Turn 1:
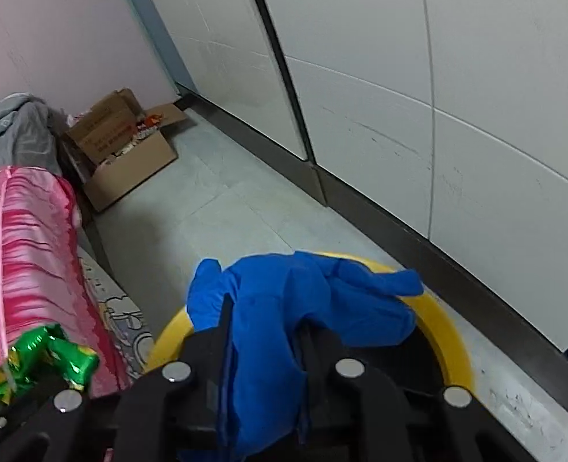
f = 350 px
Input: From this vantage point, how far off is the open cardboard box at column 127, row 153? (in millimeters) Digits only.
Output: 1385
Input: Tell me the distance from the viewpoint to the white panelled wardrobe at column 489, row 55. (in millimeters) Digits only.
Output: 304
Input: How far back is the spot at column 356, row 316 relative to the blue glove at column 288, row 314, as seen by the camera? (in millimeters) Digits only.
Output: 27
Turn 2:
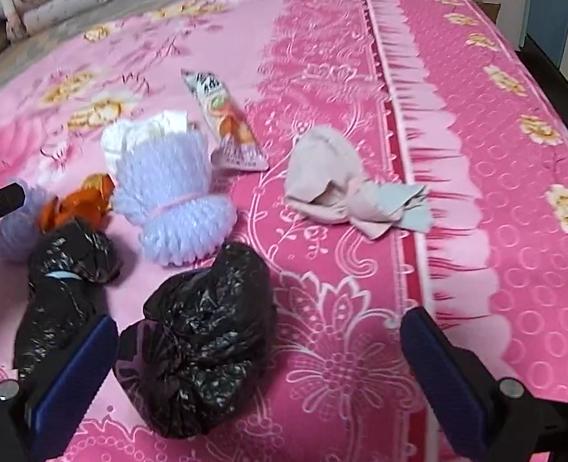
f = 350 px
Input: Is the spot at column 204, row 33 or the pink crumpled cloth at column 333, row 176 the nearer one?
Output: pink crumpled cloth at column 333, row 176
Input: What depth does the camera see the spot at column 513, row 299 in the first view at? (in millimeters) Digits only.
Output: 514
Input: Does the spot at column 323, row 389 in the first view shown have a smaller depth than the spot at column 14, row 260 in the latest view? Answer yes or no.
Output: yes
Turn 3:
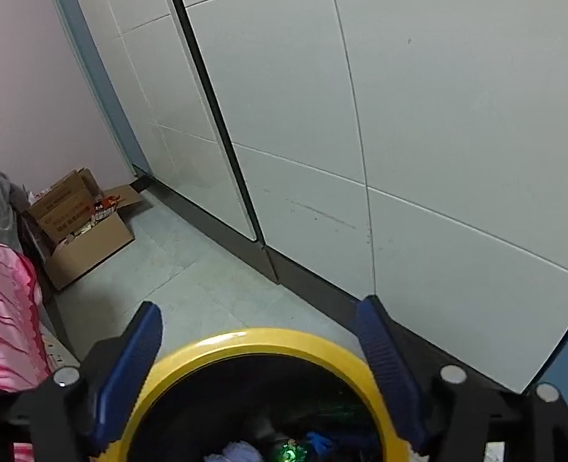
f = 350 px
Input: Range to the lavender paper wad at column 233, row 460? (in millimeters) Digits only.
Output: 398
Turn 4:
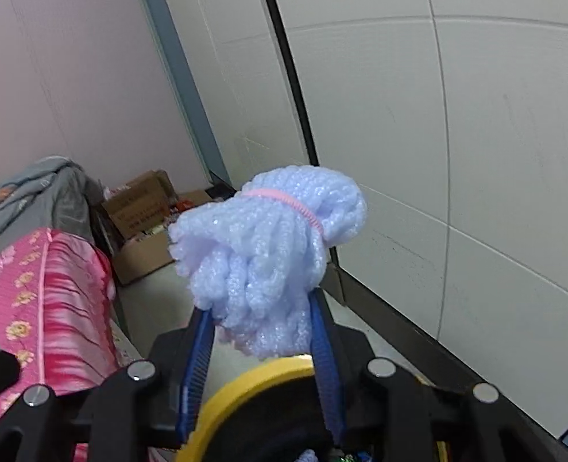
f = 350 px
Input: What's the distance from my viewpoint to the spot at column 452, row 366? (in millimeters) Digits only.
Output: 668
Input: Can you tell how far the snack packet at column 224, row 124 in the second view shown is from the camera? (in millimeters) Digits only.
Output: 256
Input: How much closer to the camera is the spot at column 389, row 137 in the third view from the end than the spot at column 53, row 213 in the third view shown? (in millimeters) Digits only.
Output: 1035
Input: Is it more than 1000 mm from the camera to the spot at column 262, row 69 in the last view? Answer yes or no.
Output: no
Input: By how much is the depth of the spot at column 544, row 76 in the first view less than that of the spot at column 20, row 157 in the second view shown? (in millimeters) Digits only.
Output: 72
